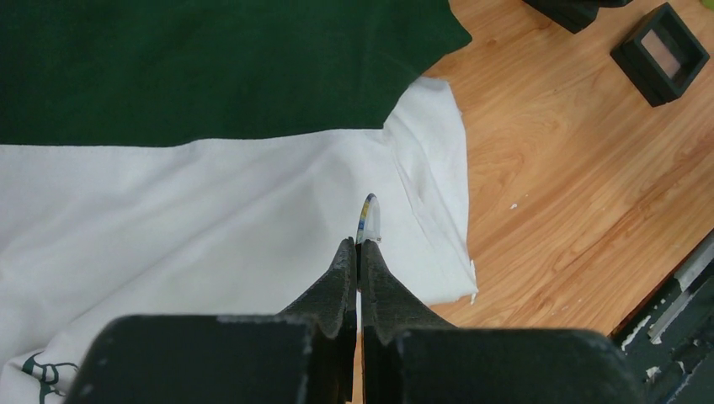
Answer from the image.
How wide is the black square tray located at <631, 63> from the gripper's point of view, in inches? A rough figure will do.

3 in

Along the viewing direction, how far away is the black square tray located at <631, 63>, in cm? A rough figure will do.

33 cm

